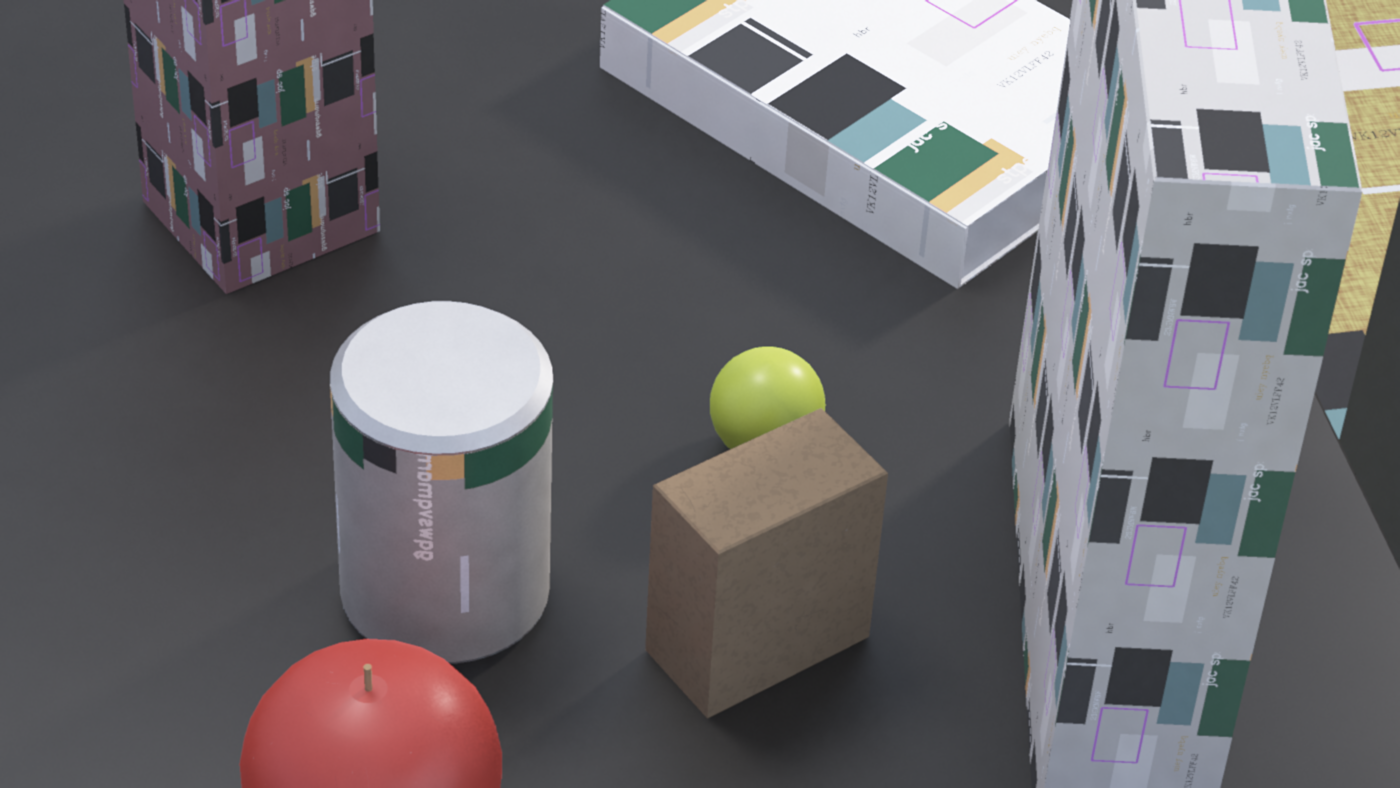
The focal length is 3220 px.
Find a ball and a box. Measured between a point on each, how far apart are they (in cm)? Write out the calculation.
Ball: at (762, 394), depth ≈ 117.3 cm
Box: at (763, 561), depth ≈ 107.1 cm
Offset in the image plane ≈ 5.6 cm
Depth offset = 117.3 - 107.1 = 10.2 cm
Distance = sqrt(offset in the image plane^2 + depth offset^2) = sqrt(5.6^2 + 10.2^2) = 11.6 cm
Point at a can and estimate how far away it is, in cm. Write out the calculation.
Location: (443, 478)
Edge pixels: (335, 482), (550, 482)
Apparent size = 550 - 335 = 215 px
True size ≈ 7.2 cm
Depth = focal length * true size / apparent size = 3220 * 7.2 / 215 = 107.8 cm
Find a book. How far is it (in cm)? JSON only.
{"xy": [868, 107], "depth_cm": 130.9}
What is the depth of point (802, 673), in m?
1.13
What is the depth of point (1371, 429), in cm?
203.0
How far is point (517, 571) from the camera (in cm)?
110.1
